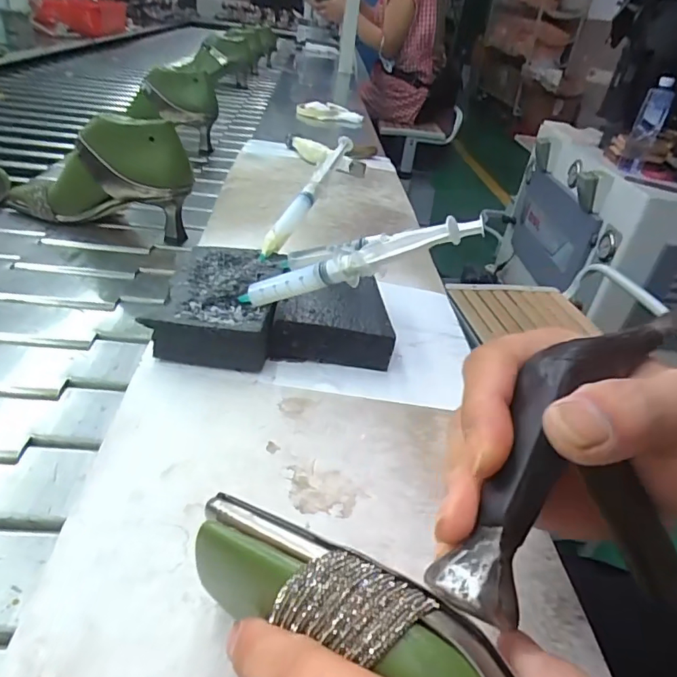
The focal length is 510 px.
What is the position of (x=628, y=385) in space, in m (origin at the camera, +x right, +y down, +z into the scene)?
(0.092, 0.015, 0.160)

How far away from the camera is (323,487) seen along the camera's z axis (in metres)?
0.283

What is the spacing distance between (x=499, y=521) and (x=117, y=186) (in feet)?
1.894

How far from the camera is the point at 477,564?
15.7cm

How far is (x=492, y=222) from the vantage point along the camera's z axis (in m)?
2.575

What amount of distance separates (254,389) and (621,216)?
126.1cm

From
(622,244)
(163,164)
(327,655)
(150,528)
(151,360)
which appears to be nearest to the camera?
(327,655)

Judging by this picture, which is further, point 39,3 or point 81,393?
point 39,3

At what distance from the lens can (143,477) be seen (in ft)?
0.887

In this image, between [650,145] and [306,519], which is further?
[650,145]

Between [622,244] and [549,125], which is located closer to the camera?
[622,244]

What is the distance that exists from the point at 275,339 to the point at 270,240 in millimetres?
109

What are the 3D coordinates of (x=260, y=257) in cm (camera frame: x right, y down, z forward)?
(-6.6, -6.8, 42.8)

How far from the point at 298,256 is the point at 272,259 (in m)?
0.026

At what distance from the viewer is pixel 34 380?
1.316 feet

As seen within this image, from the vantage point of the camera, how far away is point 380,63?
2161 mm

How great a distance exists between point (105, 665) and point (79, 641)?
0.051 feet

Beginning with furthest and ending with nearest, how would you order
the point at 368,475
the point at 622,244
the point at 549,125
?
1. the point at 549,125
2. the point at 622,244
3. the point at 368,475

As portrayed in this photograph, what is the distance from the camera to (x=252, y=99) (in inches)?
68.68

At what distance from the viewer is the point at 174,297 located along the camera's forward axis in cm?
35.9

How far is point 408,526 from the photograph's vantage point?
267mm

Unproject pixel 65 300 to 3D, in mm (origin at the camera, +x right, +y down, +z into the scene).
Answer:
(-268, -37, 498)

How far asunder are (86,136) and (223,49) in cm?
127.4
